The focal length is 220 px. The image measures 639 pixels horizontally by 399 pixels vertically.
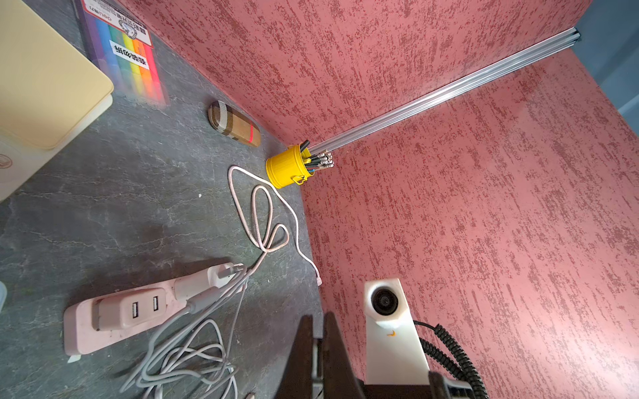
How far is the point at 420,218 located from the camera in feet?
2.440

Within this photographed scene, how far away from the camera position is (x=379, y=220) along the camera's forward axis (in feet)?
2.604

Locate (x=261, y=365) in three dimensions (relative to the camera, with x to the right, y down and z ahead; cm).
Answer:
(-10.3, 29.2, 41.7)

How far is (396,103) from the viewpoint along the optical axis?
802 mm

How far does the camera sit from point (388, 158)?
82.9 cm

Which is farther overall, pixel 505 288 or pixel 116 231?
pixel 505 288

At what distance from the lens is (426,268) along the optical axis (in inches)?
27.79

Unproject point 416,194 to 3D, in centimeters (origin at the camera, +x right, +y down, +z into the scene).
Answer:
(33.9, -1.2, 76.5)

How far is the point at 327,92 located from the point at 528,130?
0.621m

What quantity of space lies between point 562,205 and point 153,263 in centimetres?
94.9

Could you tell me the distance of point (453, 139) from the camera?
2.493 feet

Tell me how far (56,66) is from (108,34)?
12.2cm

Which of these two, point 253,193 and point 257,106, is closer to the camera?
point 253,193

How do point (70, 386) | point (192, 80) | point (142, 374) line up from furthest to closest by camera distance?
1. point (192, 80)
2. point (142, 374)
3. point (70, 386)

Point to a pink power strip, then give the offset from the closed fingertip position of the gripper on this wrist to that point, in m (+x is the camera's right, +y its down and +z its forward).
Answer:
[82, 328], offset (-0.211, 0.060, 0.106)

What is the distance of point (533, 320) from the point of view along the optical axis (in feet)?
1.926

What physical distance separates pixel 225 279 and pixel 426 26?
0.681 m

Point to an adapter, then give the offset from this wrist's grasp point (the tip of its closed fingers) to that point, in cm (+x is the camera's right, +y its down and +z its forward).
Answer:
(127, 311), offset (-16.7, 4.3, 10.2)

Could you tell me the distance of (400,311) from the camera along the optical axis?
0.592ft

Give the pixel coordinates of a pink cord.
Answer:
(267,247)
